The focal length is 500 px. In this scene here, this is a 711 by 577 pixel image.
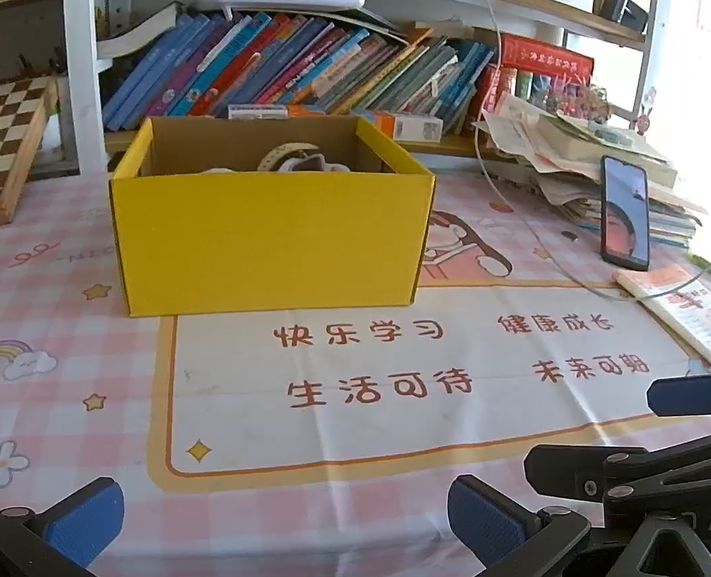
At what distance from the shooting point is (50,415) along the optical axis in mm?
275

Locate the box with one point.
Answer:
[295,159]

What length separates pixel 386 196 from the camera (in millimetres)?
372

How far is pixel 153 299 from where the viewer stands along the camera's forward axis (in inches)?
14.58

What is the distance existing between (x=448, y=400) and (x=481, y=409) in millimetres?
25

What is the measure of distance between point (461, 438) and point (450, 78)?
0.686m

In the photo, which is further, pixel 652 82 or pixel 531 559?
pixel 652 82

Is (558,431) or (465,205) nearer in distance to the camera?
(558,431)

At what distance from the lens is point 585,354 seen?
1.352 feet

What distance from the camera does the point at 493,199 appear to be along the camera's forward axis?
723 millimetres

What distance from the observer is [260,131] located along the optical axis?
0.525 meters

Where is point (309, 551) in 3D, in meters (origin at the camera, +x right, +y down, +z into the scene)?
(-0.021, 0.135, 0.233)

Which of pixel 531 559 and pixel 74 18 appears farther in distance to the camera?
pixel 74 18

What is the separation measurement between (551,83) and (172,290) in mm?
823

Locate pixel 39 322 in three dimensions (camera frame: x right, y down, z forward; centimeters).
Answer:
(-25.9, 2.1, 35.6)

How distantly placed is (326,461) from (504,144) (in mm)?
565

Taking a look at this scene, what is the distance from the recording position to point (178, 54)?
687 mm

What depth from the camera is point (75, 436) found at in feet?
0.869
